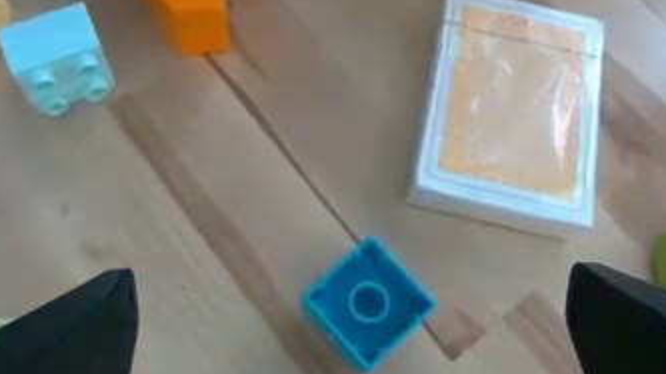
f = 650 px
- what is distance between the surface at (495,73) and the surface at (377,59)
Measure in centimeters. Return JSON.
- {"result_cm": 4.8}
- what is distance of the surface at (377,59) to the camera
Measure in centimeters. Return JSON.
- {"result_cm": 27.0}
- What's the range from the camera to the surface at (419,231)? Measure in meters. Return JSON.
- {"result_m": 0.246}
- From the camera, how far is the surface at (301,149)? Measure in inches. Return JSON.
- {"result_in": 9.9}
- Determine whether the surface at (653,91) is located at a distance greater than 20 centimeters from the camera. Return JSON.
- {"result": true}
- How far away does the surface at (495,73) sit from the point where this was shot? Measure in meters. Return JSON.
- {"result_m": 0.252}
